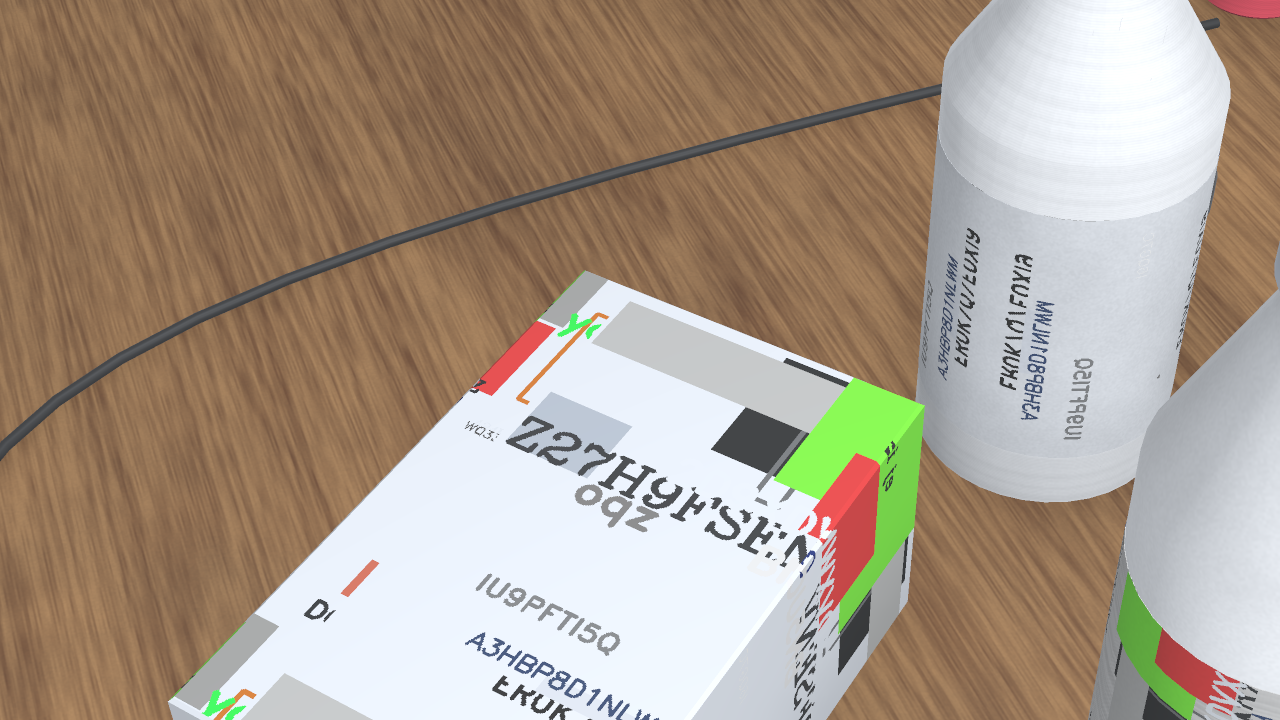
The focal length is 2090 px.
So how far away from us is the spot at column 480, row 615 in this picture?
(a) 67.8 inches
(b) 143.1 inches
(c) 15.2 inches
(d) 32.1 inches
c

I need to know which of the spot at column 522, row 662 and the spot at column 548, row 155 is farther from the camera.
(a) the spot at column 522, row 662
(b) the spot at column 548, row 155
b

Is the spot at column 614, row 335 at less than 40 inches from the camera?
(a) Yes
(b) No
a

distance camera the spot at column 819, row 596
(a) 16.1 inches
(b) 8.0 inches
a

Estimate depth: the spot at column 1158, row 399.
(a) 18.8 inches
(b) 9.0 inches
a

What depth does the camera see the spot at column 1190, row 323 at?
(a) 31.0 inches
(b) 20.9 inches
(c) 46.0 inches
b

